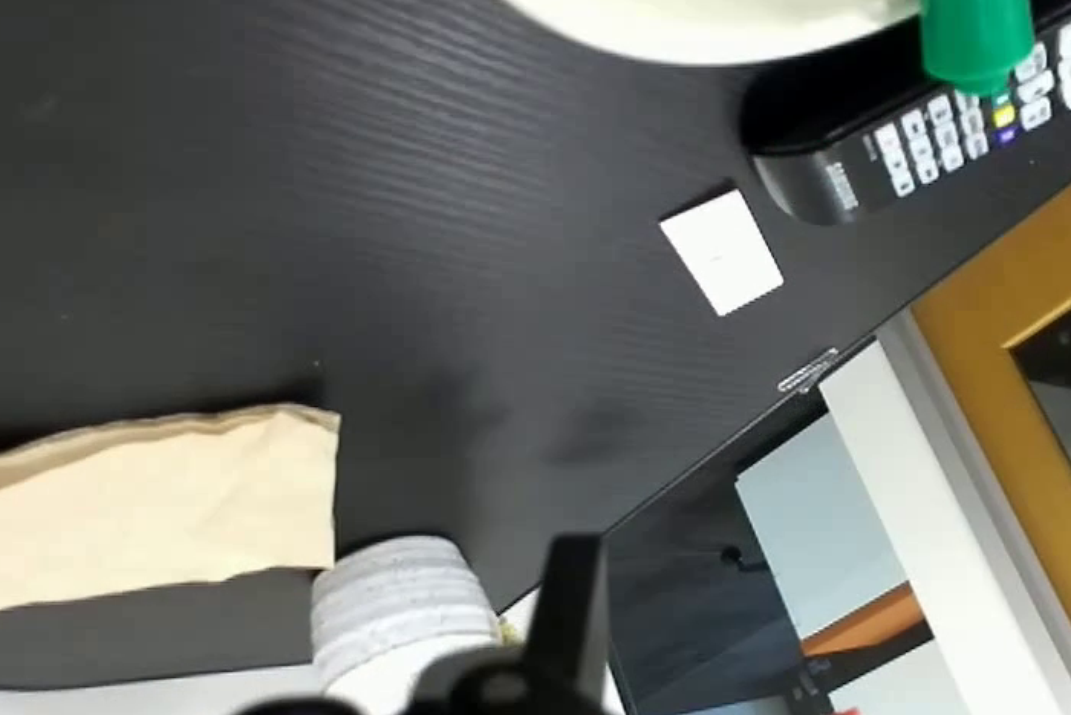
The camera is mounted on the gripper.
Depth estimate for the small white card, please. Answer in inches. 13.7 inches.
